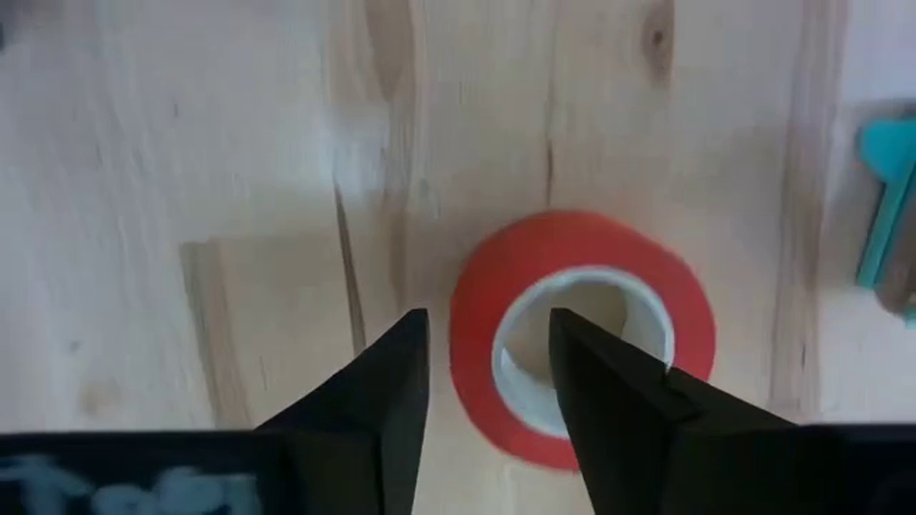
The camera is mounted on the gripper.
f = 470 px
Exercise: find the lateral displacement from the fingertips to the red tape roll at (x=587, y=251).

Close to 2.2 centimetres right.

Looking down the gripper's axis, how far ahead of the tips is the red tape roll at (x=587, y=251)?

Looks like 1.4 centimetres.

